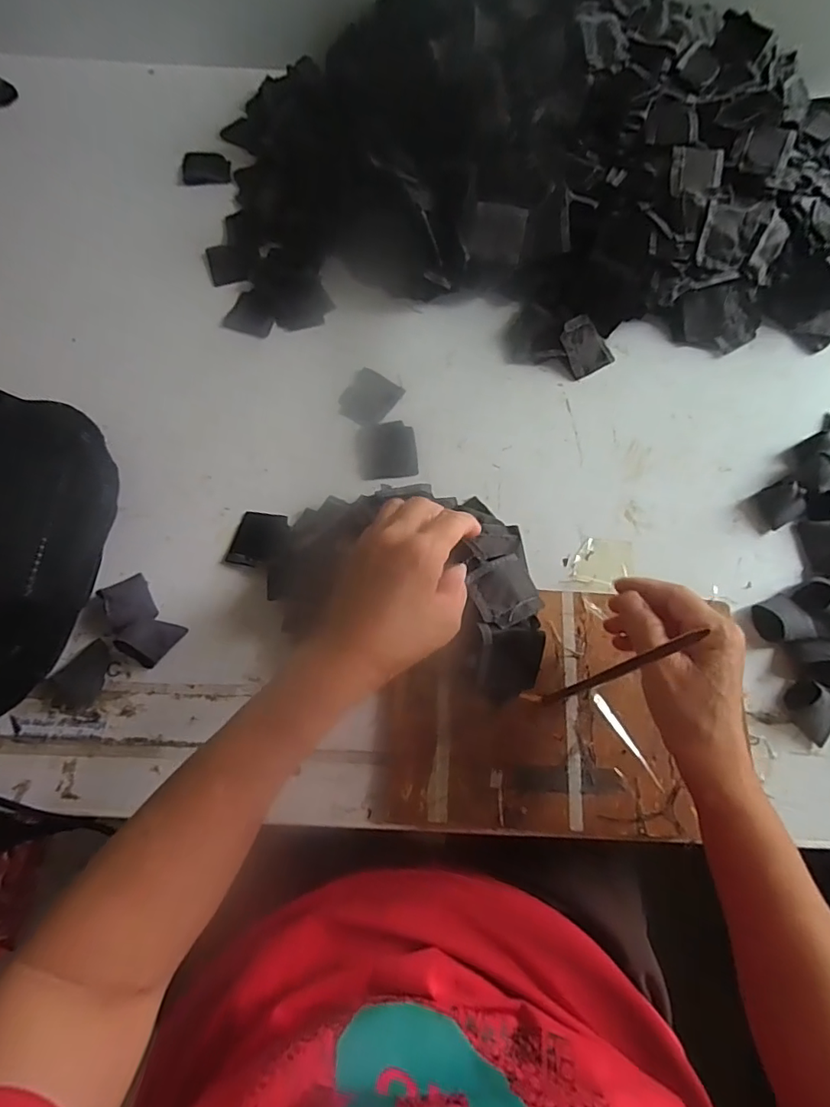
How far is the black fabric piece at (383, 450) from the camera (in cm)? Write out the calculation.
Endpoints: (356, 450), (417, 450)
Real size: about 5.6 cm
Size in pixels = 417 - 356 = 61 px
Focal length: about 520 px
Distance = focal length * real size / size in pixels = 520 * 5.6 / 61 = 47.7 cm
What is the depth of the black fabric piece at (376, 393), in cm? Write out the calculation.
Endpoints: (385, 377), (354, 423)
Real size: about 5.3 cm
Size in pixels = sqrt((385 - 354)^2 + (423 - 377)^2) = 55 px
Distance = focal length * real size / size in pixels = 520 * 5.3 / 55 = 50.1 cm
